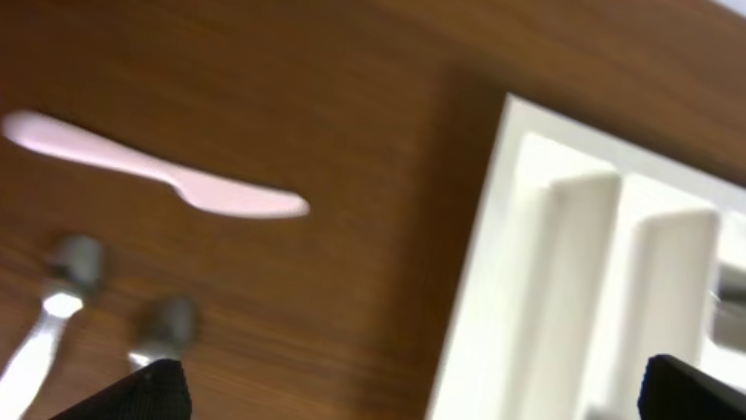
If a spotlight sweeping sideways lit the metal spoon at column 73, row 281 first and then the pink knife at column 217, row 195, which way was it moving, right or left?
right

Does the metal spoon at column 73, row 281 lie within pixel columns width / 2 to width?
no

